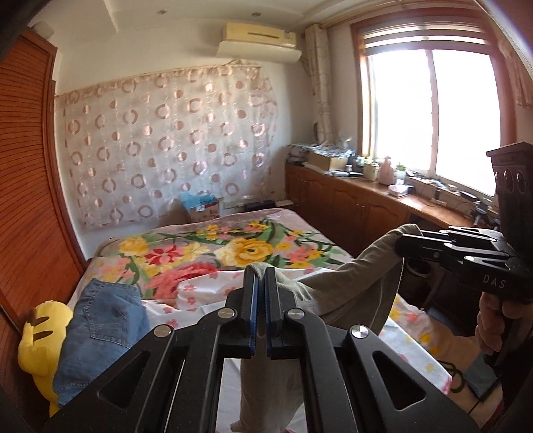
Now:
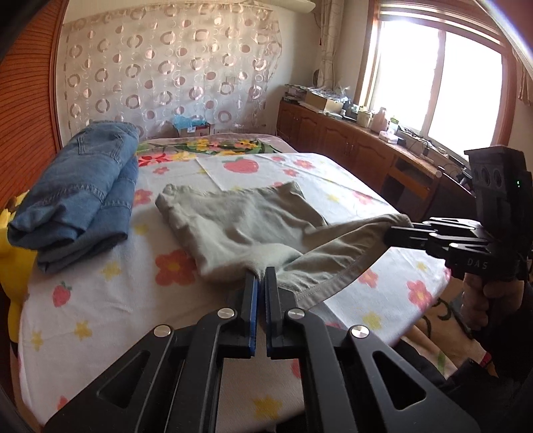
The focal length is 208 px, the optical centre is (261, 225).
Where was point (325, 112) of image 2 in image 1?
[331, 172]
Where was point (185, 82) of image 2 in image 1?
[187, 157]
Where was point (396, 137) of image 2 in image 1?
[406, 187]
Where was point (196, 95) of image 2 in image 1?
[200, 169]
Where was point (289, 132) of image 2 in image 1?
[299, 195]
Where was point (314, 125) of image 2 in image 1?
[322, 187]
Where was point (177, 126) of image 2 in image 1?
[186, 204]
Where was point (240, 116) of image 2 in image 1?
[248, 187]
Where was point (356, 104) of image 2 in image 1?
[361, 155]
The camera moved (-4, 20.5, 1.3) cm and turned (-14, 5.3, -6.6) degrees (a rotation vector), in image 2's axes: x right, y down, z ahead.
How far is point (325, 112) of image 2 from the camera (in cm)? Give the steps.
In image 1: (331, 172)
Lens distortion: too large to triangulate
Depth by eye: about 160.9 cm
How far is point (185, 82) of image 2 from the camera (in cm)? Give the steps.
In image 1: (187, 157)
Lens distortion: too large to triangulate
Depth by eye: about 150.8 cm
